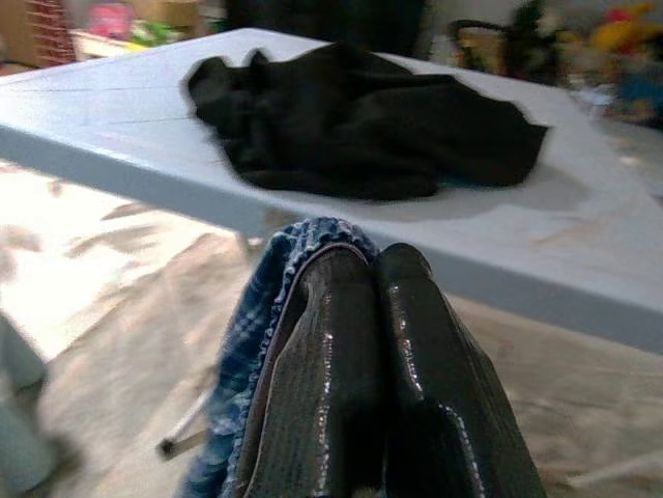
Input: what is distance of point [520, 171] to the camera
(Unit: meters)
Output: 0.419 m.
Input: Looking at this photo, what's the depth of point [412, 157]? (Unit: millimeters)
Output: 356 mm.
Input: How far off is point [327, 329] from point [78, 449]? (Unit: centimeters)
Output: 104.4 cm.
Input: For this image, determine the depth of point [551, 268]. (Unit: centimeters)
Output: 31.5 cm.
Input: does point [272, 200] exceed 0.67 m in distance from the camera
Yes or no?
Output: No.
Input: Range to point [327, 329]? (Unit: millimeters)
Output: 63 mm.
